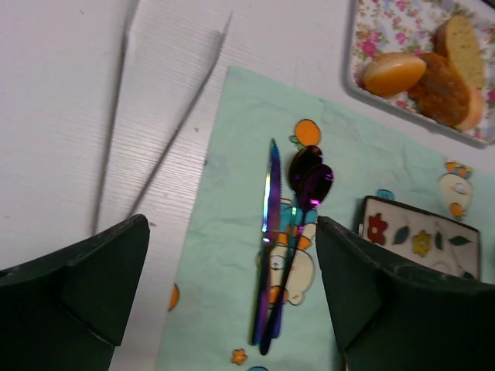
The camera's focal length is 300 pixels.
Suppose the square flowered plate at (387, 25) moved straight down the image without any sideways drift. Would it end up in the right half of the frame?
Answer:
Yes
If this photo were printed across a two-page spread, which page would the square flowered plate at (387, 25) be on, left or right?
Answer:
Right
